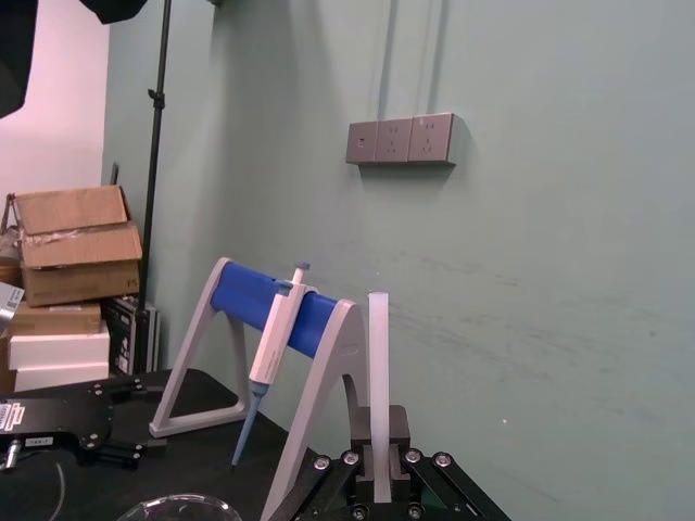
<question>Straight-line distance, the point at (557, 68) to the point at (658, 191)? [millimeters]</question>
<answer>Roughly 247 millimeters in a straight line.</answer>
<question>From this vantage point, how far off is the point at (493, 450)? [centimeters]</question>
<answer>Its depth is about 72.9 centimeters.</answer>
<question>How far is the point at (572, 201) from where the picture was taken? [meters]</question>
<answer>Close to 0.649 meters.</answer>
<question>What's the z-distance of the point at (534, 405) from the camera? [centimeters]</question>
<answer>About 68.2 centimeters.</answer>
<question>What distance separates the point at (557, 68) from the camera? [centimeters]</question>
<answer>That's 66.7 centimeters.</answer>
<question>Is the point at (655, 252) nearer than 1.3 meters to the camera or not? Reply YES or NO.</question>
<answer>YES</answer>
